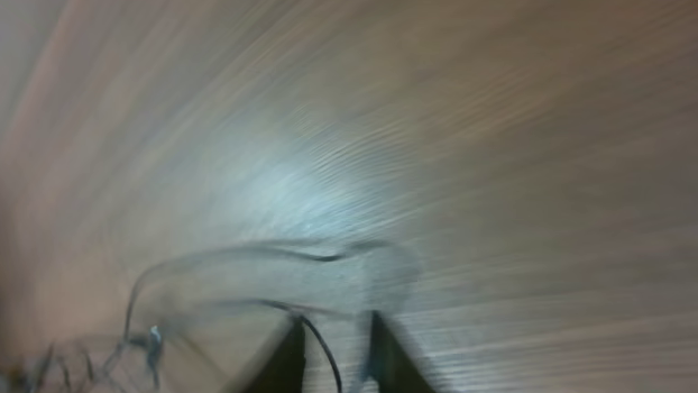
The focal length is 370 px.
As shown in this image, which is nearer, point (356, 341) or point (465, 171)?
point (465, 171)

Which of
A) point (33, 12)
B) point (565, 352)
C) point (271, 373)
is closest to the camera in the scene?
point (271, 373)

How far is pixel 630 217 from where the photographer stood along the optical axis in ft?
0.595

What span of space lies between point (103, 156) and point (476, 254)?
455mm

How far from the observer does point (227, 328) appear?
360mm

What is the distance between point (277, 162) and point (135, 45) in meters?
0.233

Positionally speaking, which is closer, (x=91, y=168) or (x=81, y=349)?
(x=91, y=168)

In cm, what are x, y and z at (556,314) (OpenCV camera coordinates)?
(11.6, 6.6, 20.4)

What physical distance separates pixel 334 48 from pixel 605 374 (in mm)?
255

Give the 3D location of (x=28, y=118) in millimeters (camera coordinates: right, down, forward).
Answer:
(-505, -123, 559)

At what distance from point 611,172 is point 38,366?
943mm

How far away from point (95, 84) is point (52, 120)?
5.84 inches

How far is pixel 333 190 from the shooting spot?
272 mm

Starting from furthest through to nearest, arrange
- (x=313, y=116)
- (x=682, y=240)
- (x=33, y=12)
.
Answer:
1. (x=33, y=12)
2. (x=313, y=116)
3. (x=682, y=240)

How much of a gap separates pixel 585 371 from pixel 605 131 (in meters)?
0.129

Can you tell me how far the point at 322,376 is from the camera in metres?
0.302

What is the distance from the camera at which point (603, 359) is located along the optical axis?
0.641 feet

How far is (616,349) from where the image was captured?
0.629 feet

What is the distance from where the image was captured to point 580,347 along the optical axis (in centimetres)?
20.0

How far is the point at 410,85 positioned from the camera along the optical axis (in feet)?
0.757

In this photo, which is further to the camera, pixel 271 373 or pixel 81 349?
pixel 81 349

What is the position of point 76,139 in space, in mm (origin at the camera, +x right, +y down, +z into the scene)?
(-368, -77, 481)

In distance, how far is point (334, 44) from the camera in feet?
0.837
